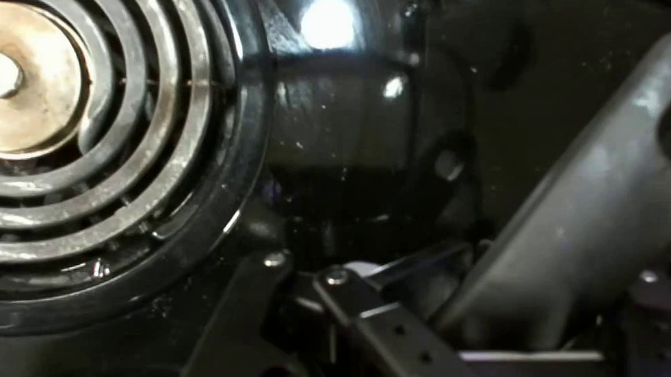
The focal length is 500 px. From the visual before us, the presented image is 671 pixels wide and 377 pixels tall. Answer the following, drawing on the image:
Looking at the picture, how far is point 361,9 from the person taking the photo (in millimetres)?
207

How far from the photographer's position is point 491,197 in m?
0.208

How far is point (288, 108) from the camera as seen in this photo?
0.206 metres

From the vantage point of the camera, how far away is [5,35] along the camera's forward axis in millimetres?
192

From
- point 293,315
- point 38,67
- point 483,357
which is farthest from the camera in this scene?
point 38,67

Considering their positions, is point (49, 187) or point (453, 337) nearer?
point (453, 337)

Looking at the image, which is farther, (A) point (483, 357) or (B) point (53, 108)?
(B) point (53, 108)

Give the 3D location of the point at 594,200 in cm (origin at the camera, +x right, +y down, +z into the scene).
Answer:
(5.3, 0.2, 9.8)

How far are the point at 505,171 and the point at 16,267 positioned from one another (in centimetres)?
19.4

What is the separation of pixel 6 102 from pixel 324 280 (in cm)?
14.4

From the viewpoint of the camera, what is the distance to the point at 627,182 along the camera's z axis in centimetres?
9.7

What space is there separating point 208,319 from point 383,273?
105 millimetres

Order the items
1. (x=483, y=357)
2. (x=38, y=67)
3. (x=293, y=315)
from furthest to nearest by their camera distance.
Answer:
(x=38, y=67)
(x=293, y=315)
(x=483, y=357)

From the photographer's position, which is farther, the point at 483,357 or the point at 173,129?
the point at 173,129

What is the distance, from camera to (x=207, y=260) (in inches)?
8.05

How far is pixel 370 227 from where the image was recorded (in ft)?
0.678

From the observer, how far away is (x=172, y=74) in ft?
0.634

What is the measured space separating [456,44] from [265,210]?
105mm

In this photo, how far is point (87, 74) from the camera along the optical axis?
195 millimetres

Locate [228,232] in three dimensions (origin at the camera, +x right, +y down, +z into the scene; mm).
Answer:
(-42, 18, 204)

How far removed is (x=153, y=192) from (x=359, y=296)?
110 mm

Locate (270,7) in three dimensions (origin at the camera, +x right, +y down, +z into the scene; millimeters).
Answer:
(-26, -73, 206)

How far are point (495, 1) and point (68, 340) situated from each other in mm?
219
